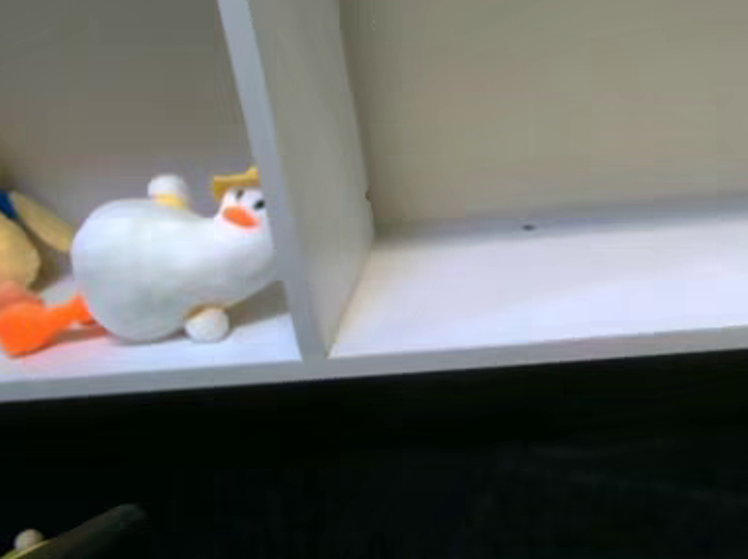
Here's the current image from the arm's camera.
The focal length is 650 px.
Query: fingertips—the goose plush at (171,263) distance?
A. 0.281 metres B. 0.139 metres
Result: A
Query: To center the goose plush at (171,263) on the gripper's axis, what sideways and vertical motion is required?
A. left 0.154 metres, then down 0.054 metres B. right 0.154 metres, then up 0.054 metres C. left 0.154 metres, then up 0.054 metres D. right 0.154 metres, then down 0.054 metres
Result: A
